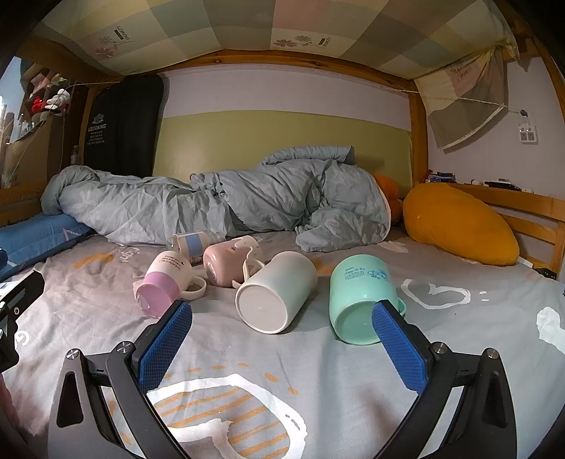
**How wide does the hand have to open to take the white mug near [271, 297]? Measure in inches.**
2.8 inches.

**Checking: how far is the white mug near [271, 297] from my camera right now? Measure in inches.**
9.4 inches.

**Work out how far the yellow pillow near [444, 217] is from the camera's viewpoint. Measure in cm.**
55.6 centimetres.

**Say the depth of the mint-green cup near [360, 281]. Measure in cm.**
22.7 centimetres.

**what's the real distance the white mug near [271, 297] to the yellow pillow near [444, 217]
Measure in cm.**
63.6 centimetres.

